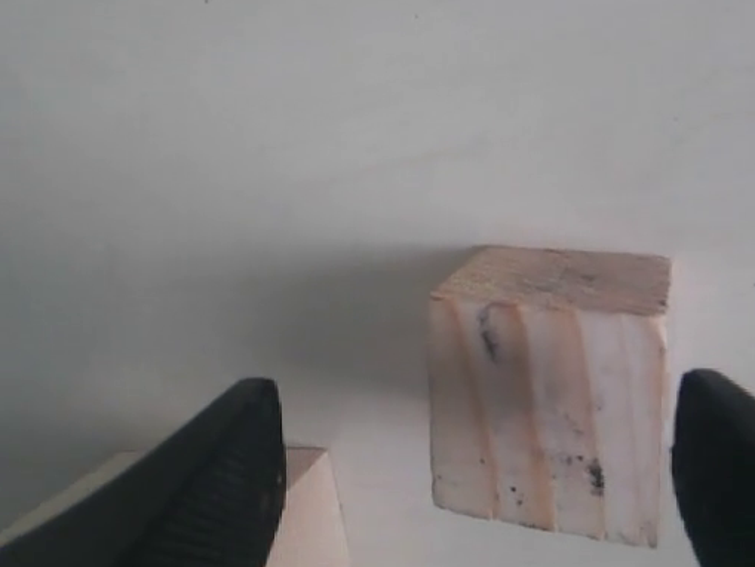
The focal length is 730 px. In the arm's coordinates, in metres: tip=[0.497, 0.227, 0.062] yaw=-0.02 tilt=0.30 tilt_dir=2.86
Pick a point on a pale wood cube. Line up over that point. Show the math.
Pale wood cube: at (549, 339)
Where the gripper would land: (521, 347)
Error right in the picture ≈ 0.006 m
Error up in the picture ≈ 0.002 m
Picture right, in the arm's axes = (cos(yaw), sin(yaw)) = (cos(-0.02), sin(-0.02)) = (1.000, -0.020)
Picture up, in the arm's axes = (-sin(yaw), cos(yaw)) = (0.020, 1.000)
Move = error right × picture right + error up × picture up = 0.006 × (1.000, -0.020) + 0.002 × (0.020, 1.000) = (0.006, 0.002) m
New position = tip + move = (0.497, 0.227) + (0.006, 0.002) = (0.503, 0.229) m
Length of the move = √(0.006² + 0.002²) = 0.006 m
Lined up already (within 0.02 m)? 0.006 < 0.02, so yes
